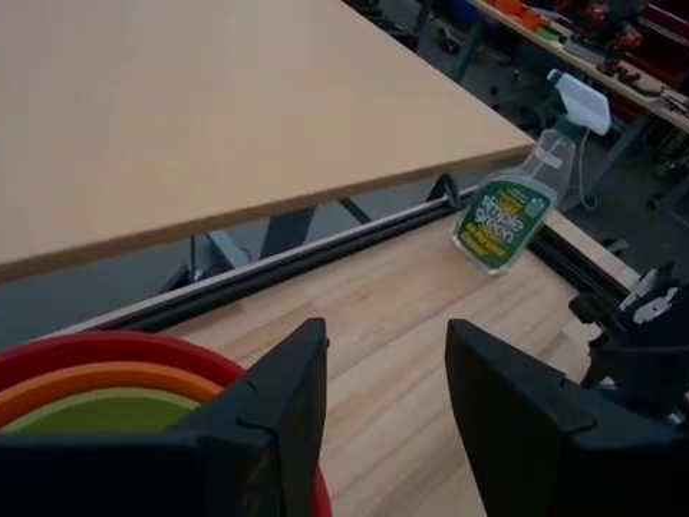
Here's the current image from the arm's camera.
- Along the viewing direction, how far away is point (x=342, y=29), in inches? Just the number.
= 48.4
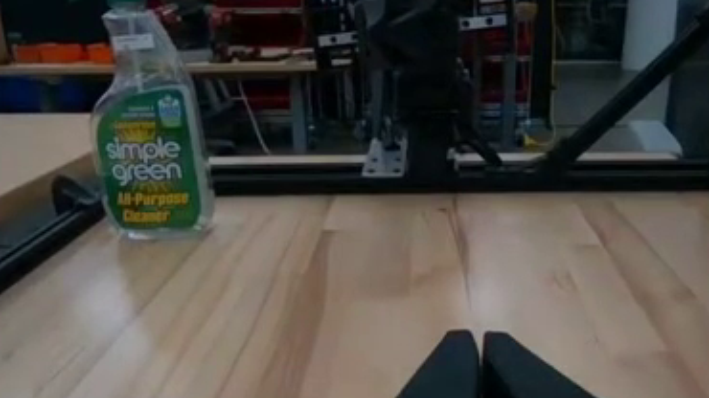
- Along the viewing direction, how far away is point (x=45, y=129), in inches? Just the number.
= 41.6
